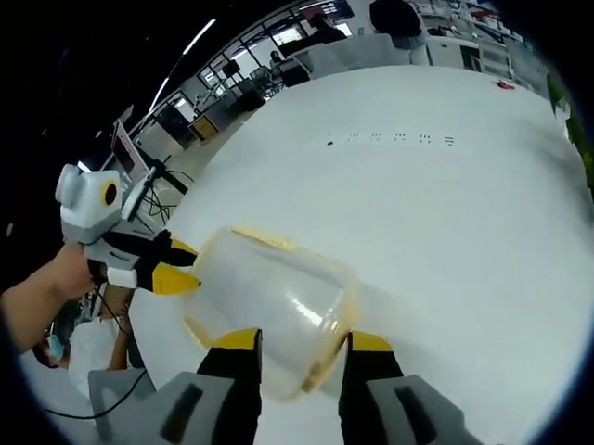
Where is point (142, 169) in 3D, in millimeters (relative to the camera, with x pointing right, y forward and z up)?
(-584, 524, 261)

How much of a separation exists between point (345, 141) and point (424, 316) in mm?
296

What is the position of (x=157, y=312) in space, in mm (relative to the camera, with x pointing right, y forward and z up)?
(-319, 334, -167)

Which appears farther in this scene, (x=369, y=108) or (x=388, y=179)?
(x=369, y=108)

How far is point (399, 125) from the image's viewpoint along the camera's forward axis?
26.8cm

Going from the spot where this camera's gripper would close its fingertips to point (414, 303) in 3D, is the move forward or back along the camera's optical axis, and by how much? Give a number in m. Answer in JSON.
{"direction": "forward", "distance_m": 0.020}

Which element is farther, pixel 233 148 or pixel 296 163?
pixel 233 148

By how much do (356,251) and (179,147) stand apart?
18.919 feet

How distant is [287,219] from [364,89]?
0.458m

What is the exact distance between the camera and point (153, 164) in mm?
512

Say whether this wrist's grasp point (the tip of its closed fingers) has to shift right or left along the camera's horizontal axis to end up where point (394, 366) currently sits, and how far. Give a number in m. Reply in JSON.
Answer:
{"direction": "right", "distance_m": 0.031}

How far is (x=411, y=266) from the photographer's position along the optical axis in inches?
6.51

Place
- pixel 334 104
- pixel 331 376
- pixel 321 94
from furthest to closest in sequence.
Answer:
pixel 321 94, pixel 334 104, pixel 331 376

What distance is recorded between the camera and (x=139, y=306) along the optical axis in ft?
1.306

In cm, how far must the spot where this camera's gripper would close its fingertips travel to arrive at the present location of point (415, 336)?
9.6

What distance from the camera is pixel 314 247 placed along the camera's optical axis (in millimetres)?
230

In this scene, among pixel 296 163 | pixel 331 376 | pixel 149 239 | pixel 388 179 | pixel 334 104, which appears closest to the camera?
pixel 331 376

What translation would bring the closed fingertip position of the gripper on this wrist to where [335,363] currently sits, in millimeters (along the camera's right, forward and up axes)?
(23, 26, -62)

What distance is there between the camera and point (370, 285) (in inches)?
6.99

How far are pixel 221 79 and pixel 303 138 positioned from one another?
16.417 feet

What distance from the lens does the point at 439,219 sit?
0.559 ft

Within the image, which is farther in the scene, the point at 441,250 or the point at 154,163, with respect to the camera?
the point at 154,163

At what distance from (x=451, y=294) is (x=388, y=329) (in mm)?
68

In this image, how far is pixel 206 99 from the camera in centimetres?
358.6

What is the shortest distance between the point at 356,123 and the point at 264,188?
0.223 m

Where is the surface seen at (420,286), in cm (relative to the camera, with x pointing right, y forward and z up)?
(11.3, 15.2, -4.4)

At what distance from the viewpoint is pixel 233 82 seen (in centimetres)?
338.7
